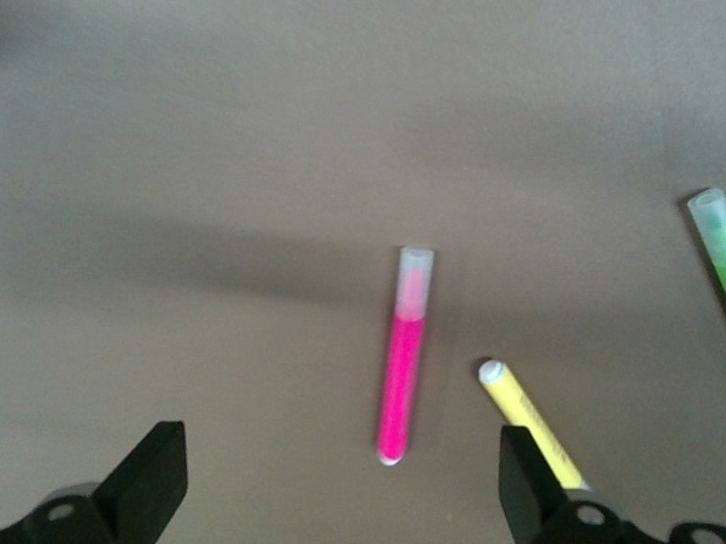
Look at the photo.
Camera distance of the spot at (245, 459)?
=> Estimated at 13.1 inches.
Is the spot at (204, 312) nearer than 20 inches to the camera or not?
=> yes
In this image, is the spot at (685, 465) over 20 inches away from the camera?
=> no
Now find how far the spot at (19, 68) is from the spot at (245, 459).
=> Close to 9.6 inches.
